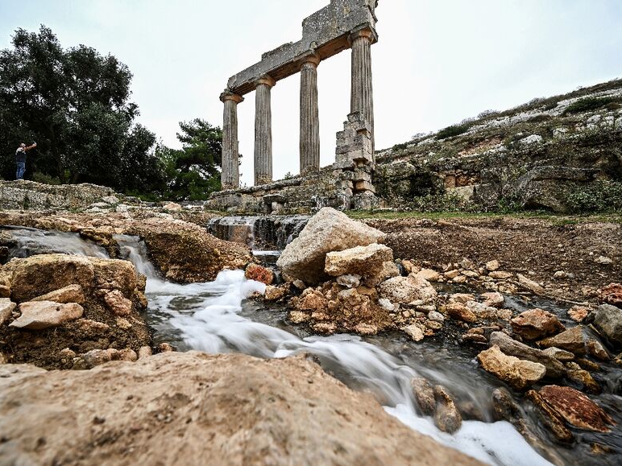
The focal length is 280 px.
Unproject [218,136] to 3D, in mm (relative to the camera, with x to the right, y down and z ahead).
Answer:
(-7430, -7707, 21948)

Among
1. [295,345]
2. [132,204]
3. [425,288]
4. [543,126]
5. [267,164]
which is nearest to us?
[295,345]

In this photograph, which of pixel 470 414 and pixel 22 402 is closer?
pixel 22 402

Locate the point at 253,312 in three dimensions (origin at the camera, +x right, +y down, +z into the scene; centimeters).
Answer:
(-67, 91, 316)

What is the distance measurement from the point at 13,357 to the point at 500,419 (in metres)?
2.92

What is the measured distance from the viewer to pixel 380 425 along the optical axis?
2.98 ft

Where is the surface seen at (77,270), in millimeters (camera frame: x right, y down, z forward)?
(-2031, 322, 2322)

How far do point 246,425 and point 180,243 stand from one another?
14.0 feet

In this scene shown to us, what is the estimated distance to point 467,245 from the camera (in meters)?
4.54

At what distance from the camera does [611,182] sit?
592 cm

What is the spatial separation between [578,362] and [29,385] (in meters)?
3.11

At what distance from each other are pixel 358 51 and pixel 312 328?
35.2ft

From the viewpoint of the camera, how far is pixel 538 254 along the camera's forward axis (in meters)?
4.04

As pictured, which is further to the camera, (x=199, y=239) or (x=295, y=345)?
(x=199, y=239)

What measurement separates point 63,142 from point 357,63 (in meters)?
16.7

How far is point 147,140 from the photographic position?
16.7 m

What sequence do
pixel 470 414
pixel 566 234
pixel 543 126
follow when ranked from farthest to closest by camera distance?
pixel 543 126 > pixel 566 234 > pixel 470 414

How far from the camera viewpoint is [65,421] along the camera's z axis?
2.43ft

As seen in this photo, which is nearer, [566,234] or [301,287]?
[301,287]

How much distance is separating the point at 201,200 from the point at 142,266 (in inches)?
566

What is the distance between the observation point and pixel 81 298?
7.09 feet

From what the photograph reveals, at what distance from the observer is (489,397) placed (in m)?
1.84

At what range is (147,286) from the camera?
12.6ft
